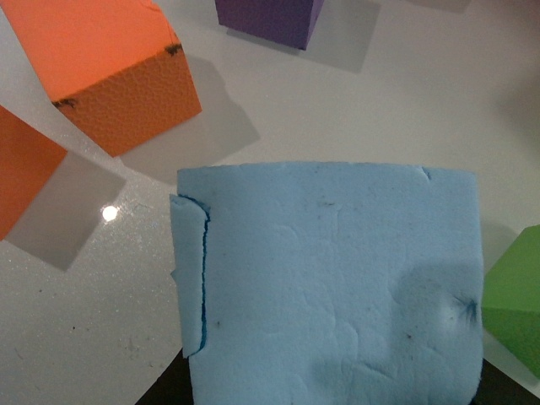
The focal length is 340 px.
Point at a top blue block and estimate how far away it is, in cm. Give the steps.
Position in the image: (337, 278)
Edge pixels: (175, 283), (483, 283)
Apparent span = 483 - 175 = 308 px
Actual span: about 5.8 cm
Distance from the camera = focal length * actual span / apparent span = 340 * 5.8 / 308 = 6.4 cm
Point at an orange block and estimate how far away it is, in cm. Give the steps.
Position in the image: (118, 75)
Edge pixels: (43, 86), (167, 20)
Apparent span = sqrt((167 - 43)^2 + (86 - 20)^2) = 140 px
Actual span: about 5.8 cm
Distance from the camera = focal length * actual span / apparent span = 340 * 5.8 / 140 = 14.1 cm
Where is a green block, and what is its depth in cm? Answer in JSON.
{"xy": [517, 294], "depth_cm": 14.9}
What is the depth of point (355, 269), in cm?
6.2
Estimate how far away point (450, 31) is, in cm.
22.9
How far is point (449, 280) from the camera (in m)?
0.063
